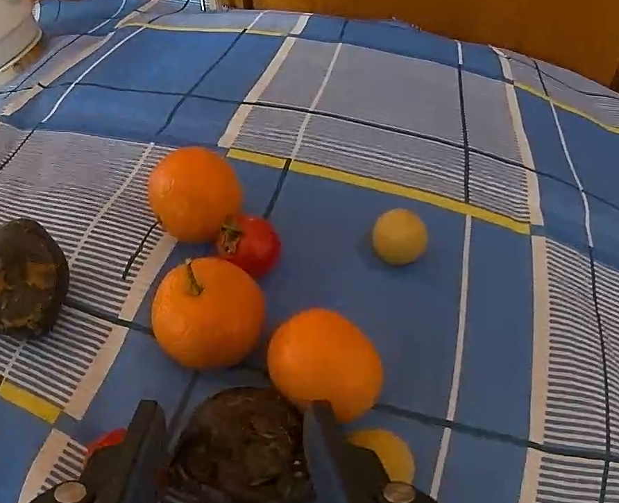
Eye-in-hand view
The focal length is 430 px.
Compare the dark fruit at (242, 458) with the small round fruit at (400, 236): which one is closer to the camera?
Going with the dark fruit.

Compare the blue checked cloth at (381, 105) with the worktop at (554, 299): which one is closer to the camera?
Going with the worktop.

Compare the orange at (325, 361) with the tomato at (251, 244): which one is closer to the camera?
Going with the orange.

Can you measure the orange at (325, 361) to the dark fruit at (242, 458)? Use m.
That's roughly 0.038 m.

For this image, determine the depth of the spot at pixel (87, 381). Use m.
About 0.140 m.

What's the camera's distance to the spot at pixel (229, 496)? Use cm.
Maybe 10.6 cm.

